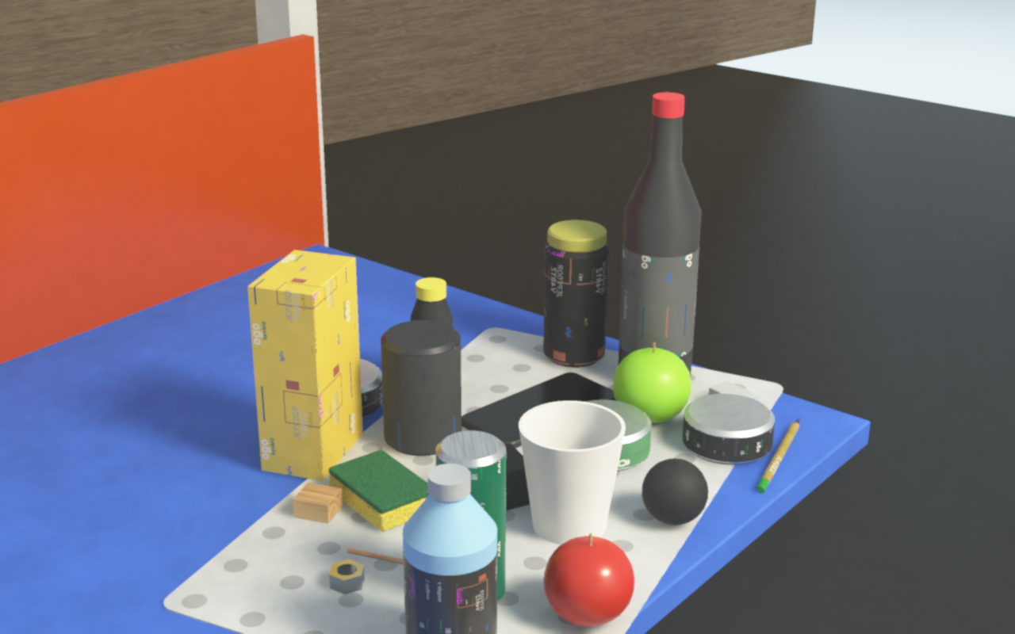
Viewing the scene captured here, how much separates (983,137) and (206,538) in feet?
15.017

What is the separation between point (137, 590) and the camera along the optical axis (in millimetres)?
1107

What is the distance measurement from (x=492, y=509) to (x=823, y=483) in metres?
1.954

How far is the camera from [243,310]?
5.309ft

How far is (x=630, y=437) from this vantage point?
126.7 centimetres

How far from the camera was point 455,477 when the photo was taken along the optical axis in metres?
0.969

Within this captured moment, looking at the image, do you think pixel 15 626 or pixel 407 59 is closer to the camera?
pixel 15 626

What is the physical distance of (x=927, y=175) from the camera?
476.4 centimetres

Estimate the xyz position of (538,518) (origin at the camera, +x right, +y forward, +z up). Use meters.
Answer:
(0.026, 1.167, -0.169)

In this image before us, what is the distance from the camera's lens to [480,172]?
477.4 centimetres

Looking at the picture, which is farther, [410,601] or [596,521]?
[596,521]

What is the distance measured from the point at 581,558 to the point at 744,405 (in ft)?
1.135

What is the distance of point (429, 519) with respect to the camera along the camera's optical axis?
970 millimetres

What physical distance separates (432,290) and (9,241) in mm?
458

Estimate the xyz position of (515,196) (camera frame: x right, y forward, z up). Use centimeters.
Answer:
(2.7, 454.5, 39.5)

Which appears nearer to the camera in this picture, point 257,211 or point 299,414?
point 299,414

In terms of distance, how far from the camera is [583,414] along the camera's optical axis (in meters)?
1.192
